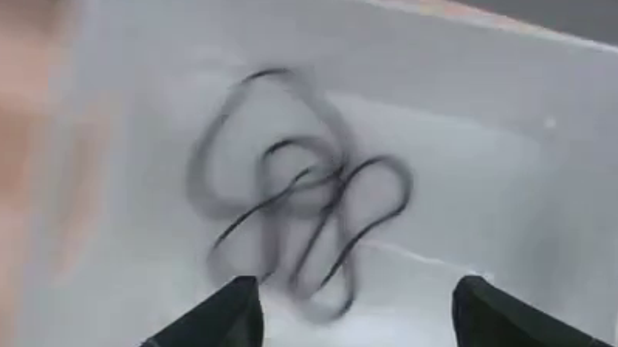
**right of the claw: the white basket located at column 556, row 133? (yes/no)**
yes

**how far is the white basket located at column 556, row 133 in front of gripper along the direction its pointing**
~11.7 cm

